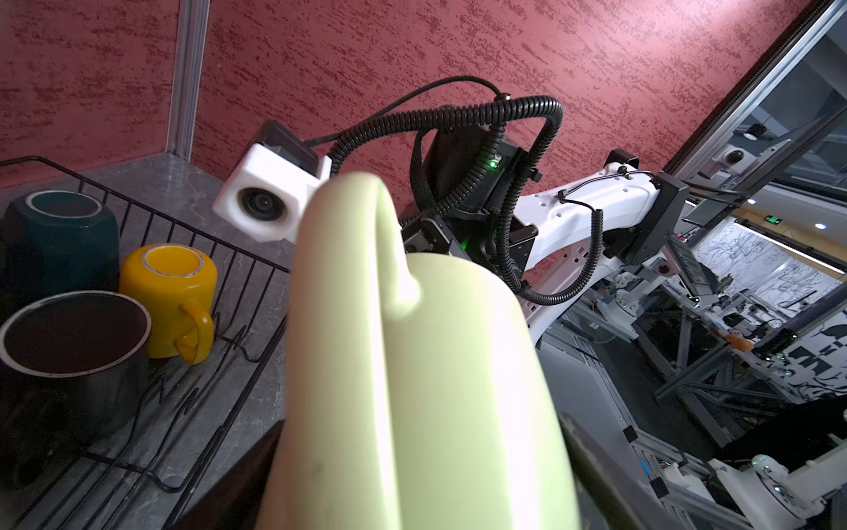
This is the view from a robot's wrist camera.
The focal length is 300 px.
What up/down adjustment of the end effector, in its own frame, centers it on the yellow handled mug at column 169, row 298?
Down: 7.5 cm.
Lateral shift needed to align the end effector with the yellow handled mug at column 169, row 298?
Left: 24.7 cm.
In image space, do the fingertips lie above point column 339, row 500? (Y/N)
Y.
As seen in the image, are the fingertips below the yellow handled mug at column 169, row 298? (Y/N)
Y.
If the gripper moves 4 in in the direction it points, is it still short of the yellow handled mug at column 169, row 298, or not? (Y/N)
Y.
